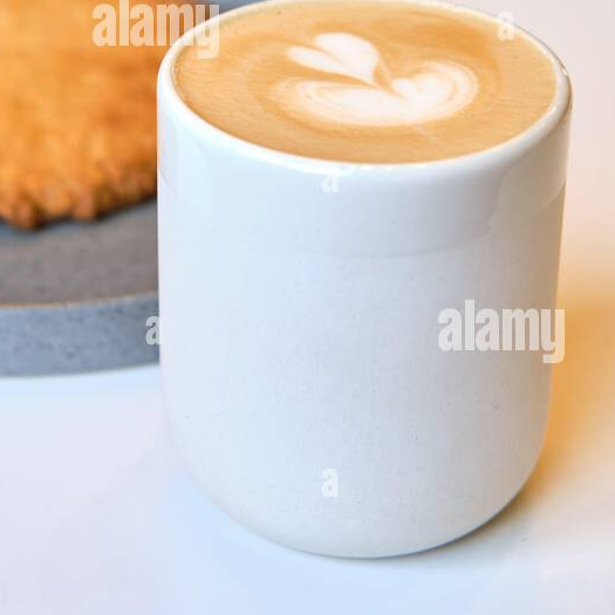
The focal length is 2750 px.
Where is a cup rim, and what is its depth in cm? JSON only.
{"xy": [369, 166], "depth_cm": 50.0}
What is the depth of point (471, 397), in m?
0.522
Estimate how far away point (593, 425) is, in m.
0.580
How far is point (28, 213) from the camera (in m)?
0.623
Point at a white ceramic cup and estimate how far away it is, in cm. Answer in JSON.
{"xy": [357, 329], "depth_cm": 51.3}
